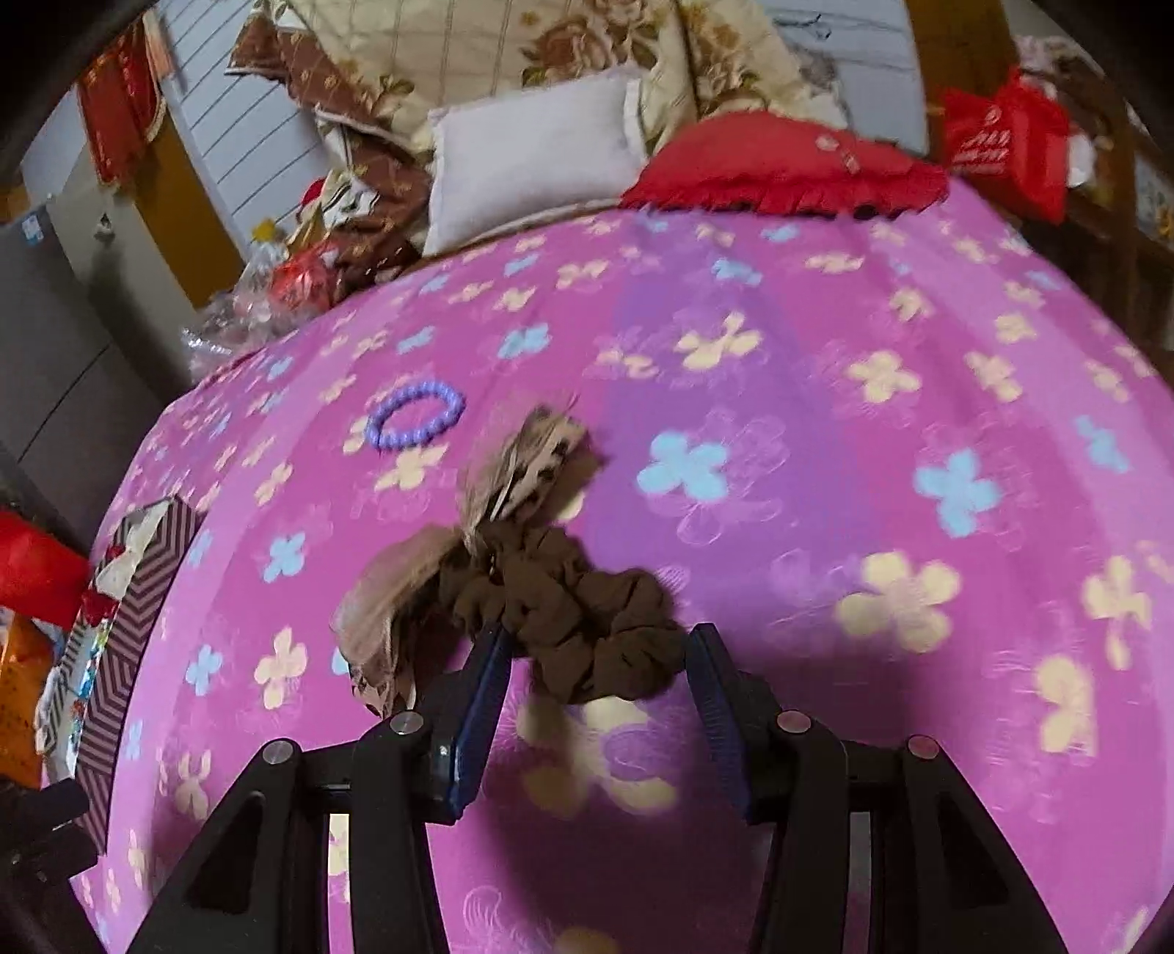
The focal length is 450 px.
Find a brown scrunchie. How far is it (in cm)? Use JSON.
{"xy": [601, 634], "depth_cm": 12.9}
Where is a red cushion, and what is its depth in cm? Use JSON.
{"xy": [760, 160], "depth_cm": 33.8}
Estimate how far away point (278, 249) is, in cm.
71.2
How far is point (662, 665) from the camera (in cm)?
12.3
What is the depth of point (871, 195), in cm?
28.9
